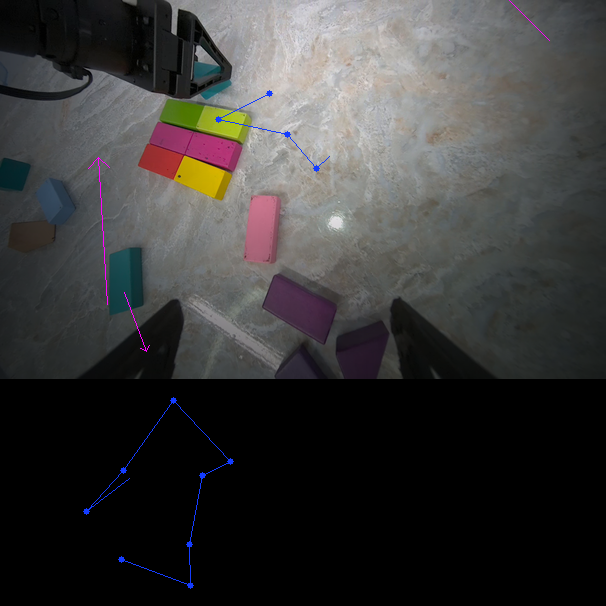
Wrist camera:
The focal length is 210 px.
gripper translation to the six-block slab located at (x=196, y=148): 11.0 cm to the left / 1.8 cm up / 17.7 cm forward
